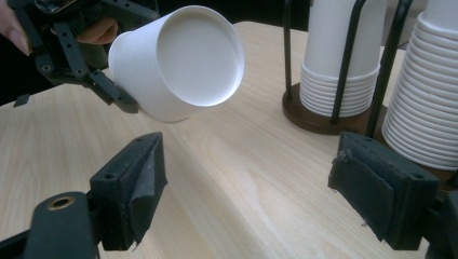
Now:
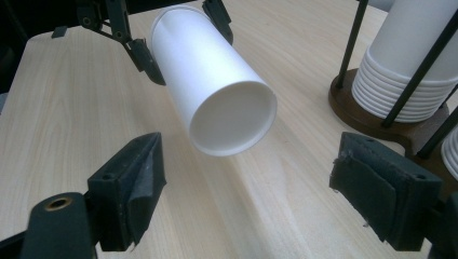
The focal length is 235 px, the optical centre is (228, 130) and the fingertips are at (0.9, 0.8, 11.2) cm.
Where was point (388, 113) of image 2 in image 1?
[332, 111]
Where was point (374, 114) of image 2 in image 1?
[322, 115]
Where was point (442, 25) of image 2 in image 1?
[345, 32]
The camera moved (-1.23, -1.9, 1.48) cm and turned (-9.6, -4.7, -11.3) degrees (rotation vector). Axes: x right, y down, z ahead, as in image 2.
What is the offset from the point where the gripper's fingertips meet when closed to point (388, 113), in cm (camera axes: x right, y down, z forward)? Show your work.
Match in image 1: (332, 111)
Lens distortion: small
Corrected for the turn = (332, 111) rotated by (9.6, 4.7, 11.3) degrees = (364, 93)
Parallax in x = 364 - 388 = -24 px
Pixels from centre = 364 - 228 = 136 px
Depth = (focal length × move right - pixels from centre × move ahead) / parallax = (235 × (-1.23) - 136 × 1.48) / (-24) = (-289.05 - 201.28) / (-24) = -490.33 / (-24) = 20.4 cm
Right of the camera = (x - centre x) × depth / focal length = (388 - 228) × 20.4 / 235 = 13.9 cm
Down from the camera = (y - centre y) × depth / focal length = (113 - 130) × 20.4 / 235 = -1.5 cm
From the fingertips = (right, down, depth) - fingertips = (13.9, -1.5, 20.4) - (0.9, 0.8, 11.2) = (13.0, -2.3, 9.2) cm
Is that point where the fingertips would close? no
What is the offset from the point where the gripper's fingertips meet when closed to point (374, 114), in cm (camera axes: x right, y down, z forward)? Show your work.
Match in image 1: (322, 115)
Lens distortion: small
Corrected for the turn = (322, 115) rotated by (9.6, 4.7, 11.3) degrees = (352, 96)
Parallax in x = 352 - 374 = -22 px
Pixels from centre = 352 - 228 = 124 px
Depth = (focal length × move right - pixels from centre × move ahead) / parallax = (235 × (-1.23) - 124 × 1.48) / (-22) = (-289.05 - 183.52) / (-22) = -472.57 / (-22) = 21.5 cm
Right of the camera ≈ 13.5 cm
Down from the camera ≈ -1.4 cm
From the fingertips = (right, down, depth) - fingertips = (13.5, -1.4, 21.5) - (0.9, 0.8, 11.2) = (12.6, -2.2, 10.3) cm
Is that point where the fingertips would close? no
